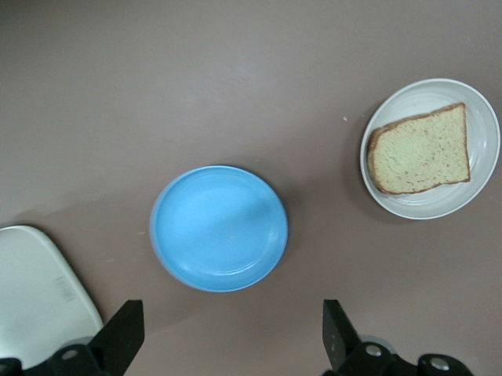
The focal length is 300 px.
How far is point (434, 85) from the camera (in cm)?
41.9
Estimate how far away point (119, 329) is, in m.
0.123
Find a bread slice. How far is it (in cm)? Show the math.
Pixel: (417, 153)
Edge pixels: (368, 163), (466, 141)
Span in pixels = √((466 - 368)² + (163 - 141)²) = 100 px
Physical span ≈ 14.3 cm
Depth = focal length · physical span / span in pixels = 300 · 14.3 / 100 = 42.9 cm
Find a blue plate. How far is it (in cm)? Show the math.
Pixel: (218, 222)
Edge pixels: (150, 229), (287, 229)
Span in pixels = 287 - 150 = 137 px
Physical span ≈ 20.1 cm
Depth = focal length · physical span / span in pixels = 300 · 20.1 / 137 = 44.0 cm
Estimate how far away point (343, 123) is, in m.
0.441
